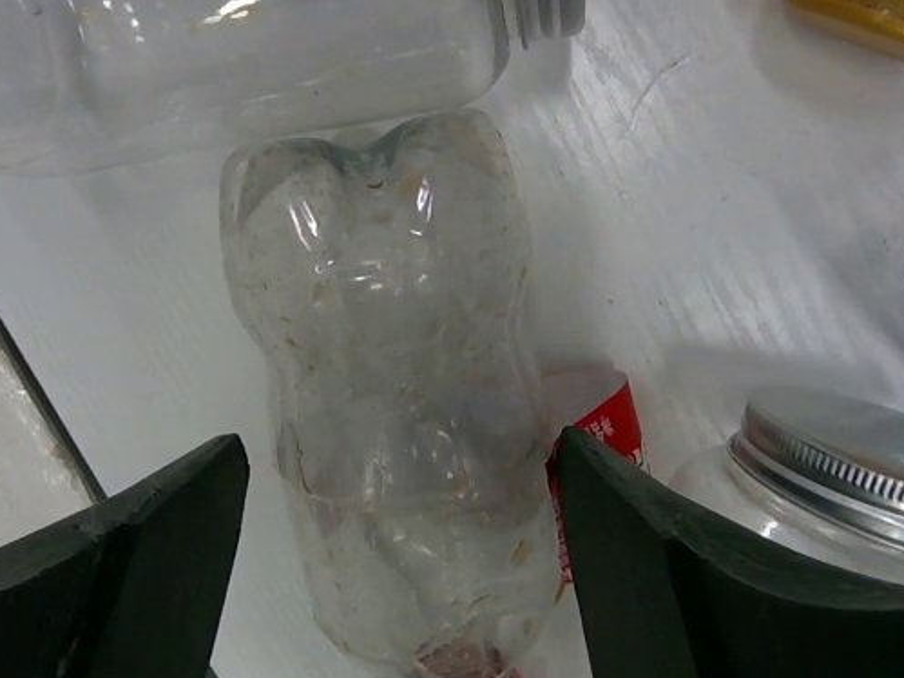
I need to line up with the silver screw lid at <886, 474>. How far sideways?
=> right: 82 millimetres
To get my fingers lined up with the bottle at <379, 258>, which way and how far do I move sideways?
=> left: 3 millimetres
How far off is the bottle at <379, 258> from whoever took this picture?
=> 135 millimetres
